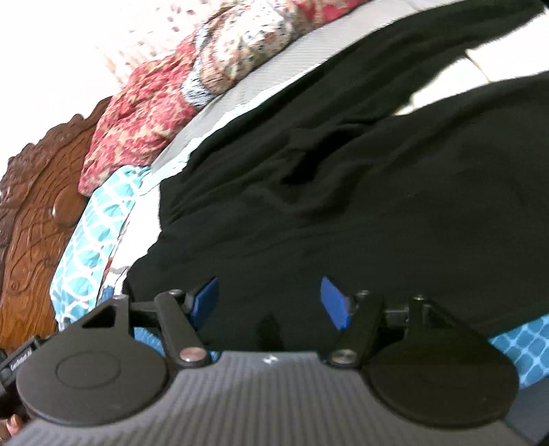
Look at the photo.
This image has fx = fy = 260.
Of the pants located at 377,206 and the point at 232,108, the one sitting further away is the point at 232,108.
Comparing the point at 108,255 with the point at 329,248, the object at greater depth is the point at 108,255.
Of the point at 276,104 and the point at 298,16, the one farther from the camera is the point at 298,16.
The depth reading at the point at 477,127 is 13.6cm.
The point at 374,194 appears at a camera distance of 18.1cm.
